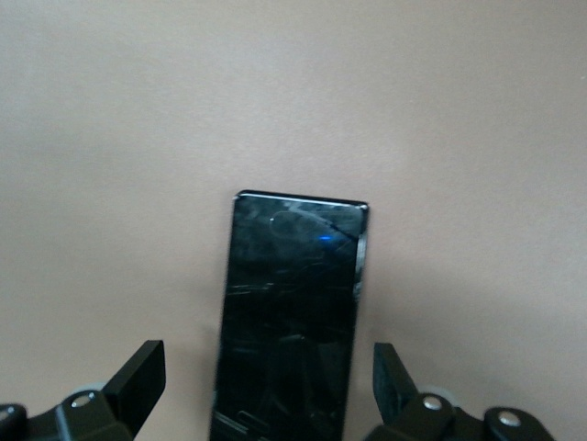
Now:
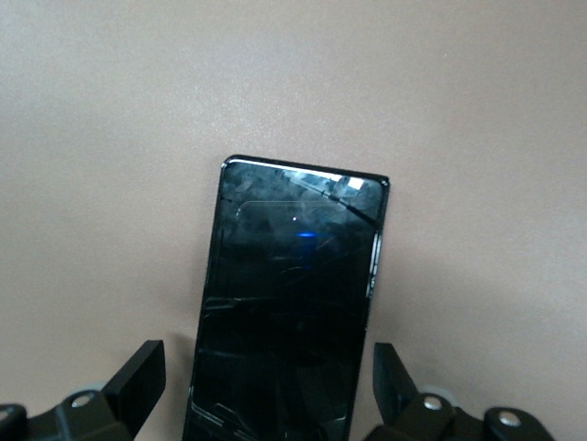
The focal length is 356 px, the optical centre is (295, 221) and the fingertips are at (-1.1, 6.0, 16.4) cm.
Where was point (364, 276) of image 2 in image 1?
[350, 283]
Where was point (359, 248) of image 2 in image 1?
[345, 261]
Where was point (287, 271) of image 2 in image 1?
[290, 281]
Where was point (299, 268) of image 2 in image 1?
[299, 278]
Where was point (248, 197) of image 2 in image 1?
[255, 223]
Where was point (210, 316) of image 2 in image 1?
[229, 319]
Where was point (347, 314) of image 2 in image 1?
[338, 315]
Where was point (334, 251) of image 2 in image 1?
[326, 264]
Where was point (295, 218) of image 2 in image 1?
[293, 239]
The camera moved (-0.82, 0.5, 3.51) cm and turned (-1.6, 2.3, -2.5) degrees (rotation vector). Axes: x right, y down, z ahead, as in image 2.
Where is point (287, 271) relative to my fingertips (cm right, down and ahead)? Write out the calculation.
Match in image 1: (290, 281)
Lens distortion: small
Corrected for the turn = (290, 281) rotated by (1.6, -2.3, 2.5) degrees = (273, 270)
Disparity in x = 273 − 287 = -14 px
Pixels from centre = 273 − 295 = -22 px
Depth = (focal length × move right − pixels from centre × move ahead) ÷ disparity = (356 × (-0.82) − (-22) × 3.51) ÷ (-14) = (-291.92 − (-77.22)) ÷ (-14) = -214.7 ÷ (-14) = 15.3 cm
Right of the camera = (x − centre x) × depth ÷ focal length = (287 − 295) × 15.3 ÷ 356 = -0.3 cm
Down from the camera = (y − centre y) × depth ÷ focal length = (271 − 221) × 15.3 ÷ 356 = 2.1 cm
From the fingertips = (right, down, depth) − fingertips = (-0.3, 2.1, 15.3) − (-1.1, 6.0, 16.4) = (0.8, -3.9, -1.1) cm
Would the fingertips close on that exact spot? no
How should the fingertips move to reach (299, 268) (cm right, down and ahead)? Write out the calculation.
Match in image 1: (299, 278)
Lens distortion: small
Corrected for the turn = (299, 278) rotated by (1.6, -2.3, 2.5) degrees = (282, 268)
Disparity in x = 282 − 299 = -17 px
Pixels from centre = 282 − 295 = -13 px
Depth = (focal length × move right − pixels from centre × move ahead) ÷ disparity = (356 × (-0.82) − (-13) × 3.51) ÷ (-17) = (-291.92 − (-45.63)) ÷ (-17) = -246.29 ÷ (-17) = 14.5 cm
Right of the camera = (x − centre x) × depth ÷ focal length = (299 − 295) × 14.5 ÷ 356 = 0.2 cm
Down from the camera = (y − centre y) × depth ÷ focal length = (268 − 221) × 14.5 ÷ 356 = 1.9 cm
From the fingertips = (right, down, depth) − fingertips = (0.2, 1.9, 14.5) − (-1.1, 6.0, 16.4) = (1.3, -4.1, -1.9) cm
Would the fingertips close on that exact spot? no
